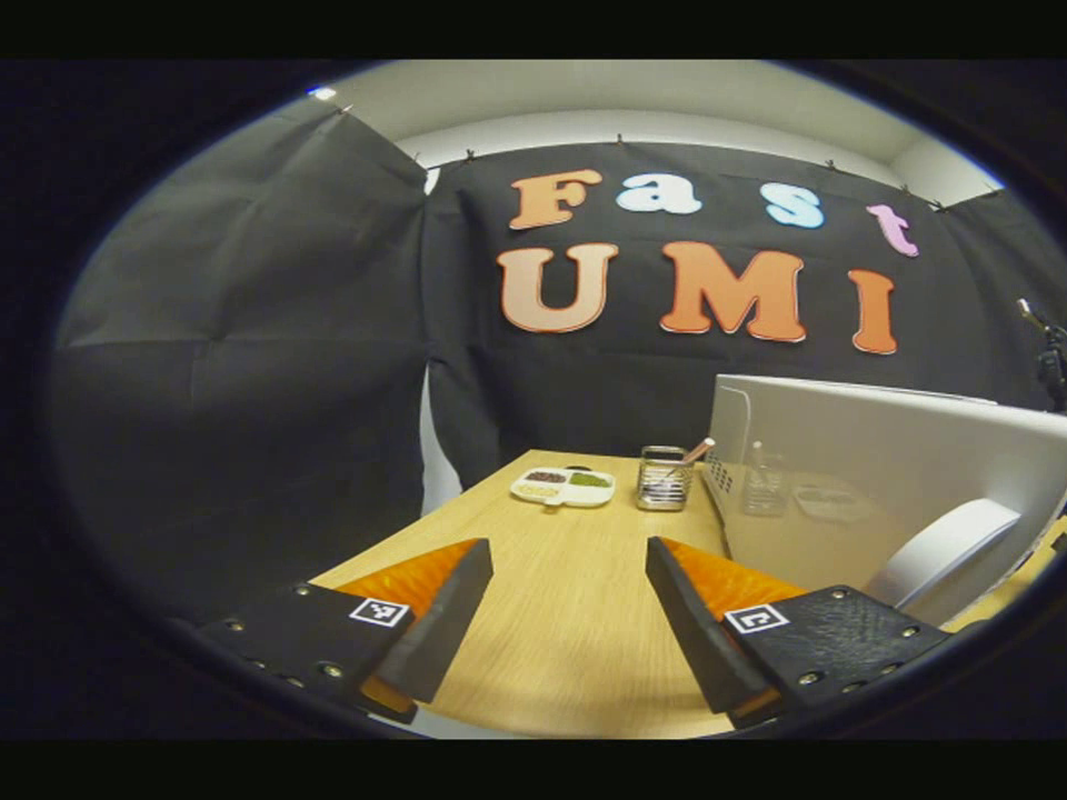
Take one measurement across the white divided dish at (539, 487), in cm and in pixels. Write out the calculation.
Real size ≈ 18.1 cm
Edge pixels: (511, 485), (615, 489)
Size in pixels = √((615 − 511)² + (489 − 485)²) = 104 px
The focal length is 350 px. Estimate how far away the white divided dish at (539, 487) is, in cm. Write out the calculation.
Depth = focal length × real size / size in pixels = 350 × 18.1 / 104 = 60.9 cm
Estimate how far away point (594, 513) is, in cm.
52.7
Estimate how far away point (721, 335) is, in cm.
82.1
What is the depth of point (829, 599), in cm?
6.7
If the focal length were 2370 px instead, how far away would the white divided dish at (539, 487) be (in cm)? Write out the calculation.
Depth = focal length × real size / size in pixels = 2370 × 18.1 / 104 = 412.5 cm
